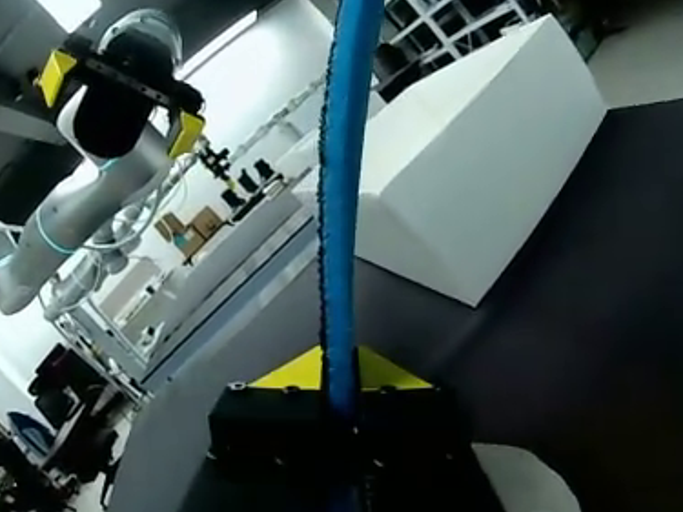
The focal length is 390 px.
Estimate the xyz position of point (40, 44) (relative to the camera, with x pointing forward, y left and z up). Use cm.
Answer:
(234.5, 286.5, 186.2)

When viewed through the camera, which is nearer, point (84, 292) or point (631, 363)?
point (631, 363)

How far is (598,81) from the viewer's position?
1.951 m

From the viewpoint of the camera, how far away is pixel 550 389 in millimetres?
213

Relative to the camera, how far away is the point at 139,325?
3877 millimetres

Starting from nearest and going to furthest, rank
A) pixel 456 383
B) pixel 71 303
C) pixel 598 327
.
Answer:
pixel 598 327
pixel 456 383
pixel 71 303

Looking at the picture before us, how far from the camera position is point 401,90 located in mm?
3178

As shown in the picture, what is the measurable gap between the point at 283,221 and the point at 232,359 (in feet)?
2.519

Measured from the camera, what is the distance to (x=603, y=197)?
289mm

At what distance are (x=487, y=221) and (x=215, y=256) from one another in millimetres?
2005

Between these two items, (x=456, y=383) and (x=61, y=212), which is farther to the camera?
(x=61, y=212)

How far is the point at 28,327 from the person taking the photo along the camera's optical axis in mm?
3944

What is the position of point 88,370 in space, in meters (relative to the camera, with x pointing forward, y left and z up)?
(1.827, 1.472, -0.724)

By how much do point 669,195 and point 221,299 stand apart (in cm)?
111.2

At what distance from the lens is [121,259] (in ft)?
4.911

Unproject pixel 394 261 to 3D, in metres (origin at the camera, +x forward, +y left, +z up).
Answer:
(0.440, -0.061, -0.007)

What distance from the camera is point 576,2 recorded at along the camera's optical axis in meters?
2.222

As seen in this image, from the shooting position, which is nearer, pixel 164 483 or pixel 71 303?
pixel 164 483

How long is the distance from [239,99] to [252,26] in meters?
1.044

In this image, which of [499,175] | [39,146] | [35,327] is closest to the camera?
[499,175]

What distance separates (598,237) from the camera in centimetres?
26.8

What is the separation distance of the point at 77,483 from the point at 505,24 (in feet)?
21.589

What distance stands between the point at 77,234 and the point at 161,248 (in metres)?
4.046
